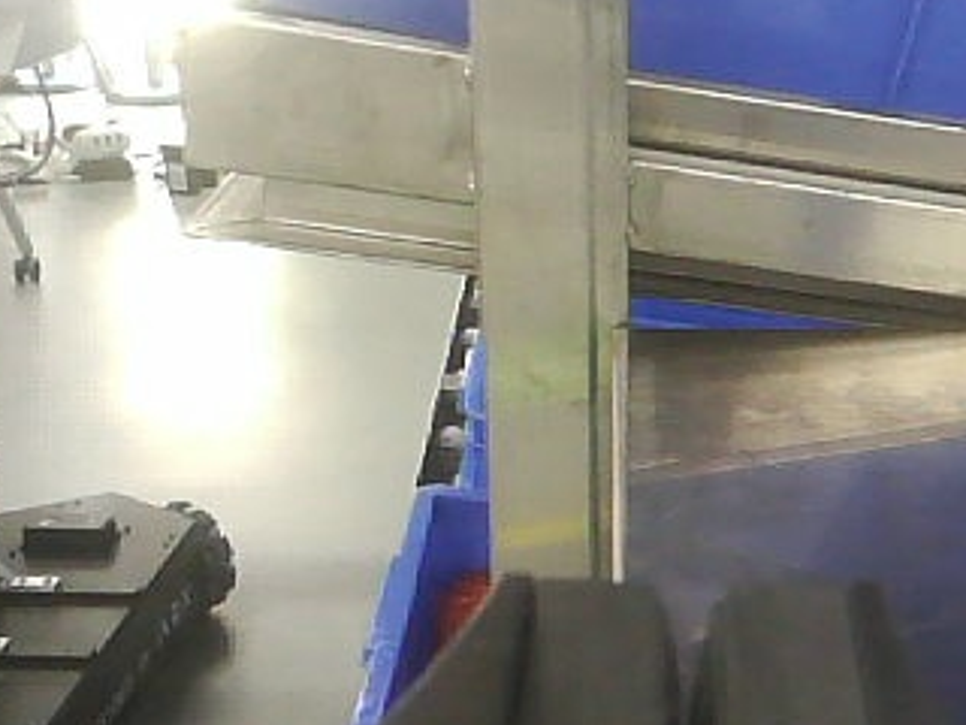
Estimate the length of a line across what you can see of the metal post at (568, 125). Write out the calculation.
True span ≈ 6.1 cm
Edge pixels: (474, 128), (621, 124)
Apparent span = √((621 − 474)² + (128 − 124)²) = 147 px
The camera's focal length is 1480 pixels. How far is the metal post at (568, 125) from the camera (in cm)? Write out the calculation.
Depth = focal length × true span ÷ apparent span = 1480 × 6.1 ÷ 147 = 61.4 cm
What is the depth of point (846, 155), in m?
0.677
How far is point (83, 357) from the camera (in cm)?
280.7
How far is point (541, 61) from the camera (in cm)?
60.4
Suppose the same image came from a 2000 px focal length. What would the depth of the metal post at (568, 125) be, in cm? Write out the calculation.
Depth = focal length × true span ÷ apparent span = 2000 × 6.1 ÷ 147 = 83.0 cm
